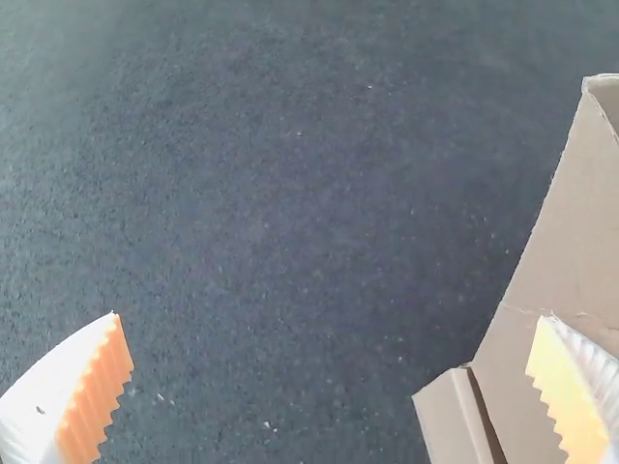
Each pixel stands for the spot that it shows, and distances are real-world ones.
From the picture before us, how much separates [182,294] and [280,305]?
0.180 feet

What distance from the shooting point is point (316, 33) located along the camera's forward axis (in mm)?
368

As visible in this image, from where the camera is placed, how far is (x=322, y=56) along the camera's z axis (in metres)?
0.358

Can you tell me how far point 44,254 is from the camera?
28.9 cm

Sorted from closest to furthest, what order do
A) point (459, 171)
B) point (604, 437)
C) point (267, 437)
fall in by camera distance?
point (604, 437), point (267, 437), point (459, 171)

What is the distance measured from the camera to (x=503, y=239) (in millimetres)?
304

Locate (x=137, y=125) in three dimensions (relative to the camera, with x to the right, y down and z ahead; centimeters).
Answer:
(-13.1, -7.8, 32.9)

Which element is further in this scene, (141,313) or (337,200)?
(337,200)

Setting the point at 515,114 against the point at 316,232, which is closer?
the point at 316,232

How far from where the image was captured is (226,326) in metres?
0.277

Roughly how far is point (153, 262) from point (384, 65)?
20.5cm

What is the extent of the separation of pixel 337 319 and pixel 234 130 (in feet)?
0.450

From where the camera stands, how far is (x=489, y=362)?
0.569ft

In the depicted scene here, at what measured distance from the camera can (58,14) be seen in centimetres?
38.3

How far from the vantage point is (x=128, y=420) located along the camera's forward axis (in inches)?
9.93

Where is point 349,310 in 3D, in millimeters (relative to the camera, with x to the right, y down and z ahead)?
(9, 37, 284)

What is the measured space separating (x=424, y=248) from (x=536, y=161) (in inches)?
4.12

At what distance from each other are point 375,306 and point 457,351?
0.168ft

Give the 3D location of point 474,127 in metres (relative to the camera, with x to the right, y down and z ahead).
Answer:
(0.093, -0.076, 0.338)

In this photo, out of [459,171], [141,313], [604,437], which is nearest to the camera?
[604,437]

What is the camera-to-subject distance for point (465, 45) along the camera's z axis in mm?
370

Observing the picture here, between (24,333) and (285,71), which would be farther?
(285,71)

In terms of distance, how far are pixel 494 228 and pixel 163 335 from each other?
20.0cm
